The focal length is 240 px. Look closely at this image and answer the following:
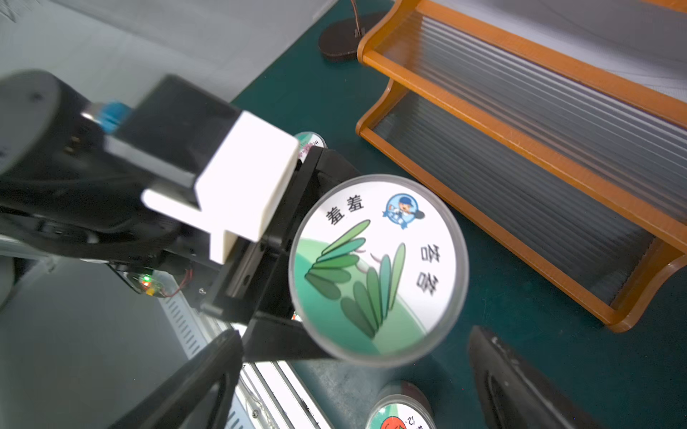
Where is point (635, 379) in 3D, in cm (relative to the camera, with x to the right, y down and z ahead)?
(36.8, 20.9, 31.2)

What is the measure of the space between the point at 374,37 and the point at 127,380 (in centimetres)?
68.5

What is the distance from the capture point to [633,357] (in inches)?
12.62

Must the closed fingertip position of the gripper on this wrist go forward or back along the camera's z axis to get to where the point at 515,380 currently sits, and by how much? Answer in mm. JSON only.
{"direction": "back", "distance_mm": 27}

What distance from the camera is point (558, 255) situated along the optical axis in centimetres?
37.5

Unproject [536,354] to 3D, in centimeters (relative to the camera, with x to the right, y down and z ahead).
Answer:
(26.0, 19.3, 34.0)

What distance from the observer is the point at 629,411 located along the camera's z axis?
303 millimetres

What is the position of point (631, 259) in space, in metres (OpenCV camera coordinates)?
(0.414, 0.071, 0.356)

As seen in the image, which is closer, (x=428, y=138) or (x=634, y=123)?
(x=634, y=123)

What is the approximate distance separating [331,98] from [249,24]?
27.3 cm

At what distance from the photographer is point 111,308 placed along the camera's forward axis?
0.485 metres

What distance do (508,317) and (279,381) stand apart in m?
0.367

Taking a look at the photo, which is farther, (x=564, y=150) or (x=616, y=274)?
(x=616, y=274)

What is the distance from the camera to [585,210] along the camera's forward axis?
15.35 inches

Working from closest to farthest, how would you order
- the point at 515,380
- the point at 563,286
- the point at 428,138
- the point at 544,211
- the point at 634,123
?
the point at 515,380
the point at 634,123
the point at 563,286
the point at 544,211
the point at 428,138

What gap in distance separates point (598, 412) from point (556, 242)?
0.208 meters

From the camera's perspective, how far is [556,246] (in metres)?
0.379

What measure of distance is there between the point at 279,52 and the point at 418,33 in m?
0.470

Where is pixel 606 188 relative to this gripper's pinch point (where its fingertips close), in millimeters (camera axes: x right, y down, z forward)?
(269, -70, 159)

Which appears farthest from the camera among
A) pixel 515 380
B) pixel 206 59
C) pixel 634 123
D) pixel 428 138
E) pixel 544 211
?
pixel 206 59

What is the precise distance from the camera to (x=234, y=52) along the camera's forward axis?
0.607m

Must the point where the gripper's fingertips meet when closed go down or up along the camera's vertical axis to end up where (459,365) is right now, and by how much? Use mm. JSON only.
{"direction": "down", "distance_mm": 163}

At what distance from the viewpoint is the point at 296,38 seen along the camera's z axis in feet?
2.277

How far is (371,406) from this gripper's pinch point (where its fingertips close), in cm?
34.0

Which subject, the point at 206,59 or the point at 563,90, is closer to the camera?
the point at 563,90

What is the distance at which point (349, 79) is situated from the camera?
589 millimetres

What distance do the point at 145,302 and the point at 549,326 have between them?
0.708 metres
